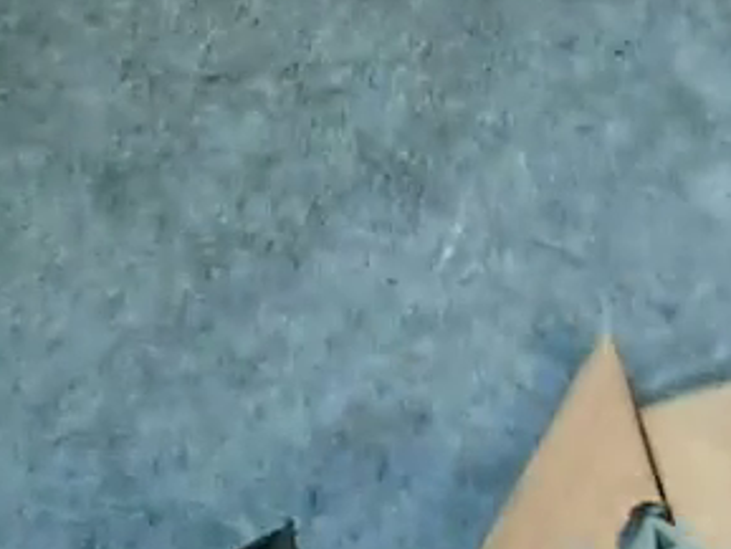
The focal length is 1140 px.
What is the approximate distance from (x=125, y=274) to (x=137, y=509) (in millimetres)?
37

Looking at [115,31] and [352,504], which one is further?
[115,31]

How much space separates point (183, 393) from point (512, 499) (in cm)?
5.4

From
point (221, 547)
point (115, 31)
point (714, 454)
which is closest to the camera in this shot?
point (714, 454)

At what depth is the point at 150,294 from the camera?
178 millimetres

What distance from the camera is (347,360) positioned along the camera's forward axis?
0.170 meters

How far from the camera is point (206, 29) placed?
7.28 inches

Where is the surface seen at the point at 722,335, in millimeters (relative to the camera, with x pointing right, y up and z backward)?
(49, -8, -159)

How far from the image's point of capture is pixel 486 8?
175 mm

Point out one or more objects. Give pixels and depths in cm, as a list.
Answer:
- plain tan wooden triangle (565, 499): 15.0 cm

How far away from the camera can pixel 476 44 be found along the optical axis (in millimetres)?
175

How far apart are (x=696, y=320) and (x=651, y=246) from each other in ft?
0.040

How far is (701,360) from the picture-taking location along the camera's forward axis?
159 mm

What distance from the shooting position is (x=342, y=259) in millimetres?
173

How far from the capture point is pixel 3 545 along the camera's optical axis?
17.6 cm

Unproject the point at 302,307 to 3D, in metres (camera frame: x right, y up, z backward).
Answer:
(-0.010, -0.005, -0.173)

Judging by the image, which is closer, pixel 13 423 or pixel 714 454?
pixel 714 454

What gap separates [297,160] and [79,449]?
56mm
